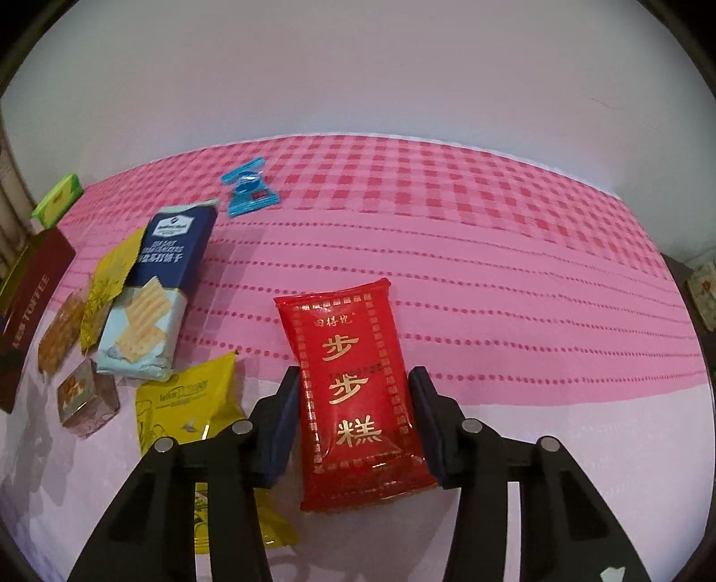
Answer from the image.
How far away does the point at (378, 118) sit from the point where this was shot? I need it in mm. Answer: 282 mm from the camera.
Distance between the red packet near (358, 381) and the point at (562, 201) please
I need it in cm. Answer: ~29.2 cm
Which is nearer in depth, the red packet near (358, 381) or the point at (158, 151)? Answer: Pretty sure it's the red packet near (358, 381).
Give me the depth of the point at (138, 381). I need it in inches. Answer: 4.8 in from the camera.
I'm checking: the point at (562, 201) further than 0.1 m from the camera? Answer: yes
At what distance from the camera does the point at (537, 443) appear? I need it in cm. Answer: Estimated at 6.3 cm.
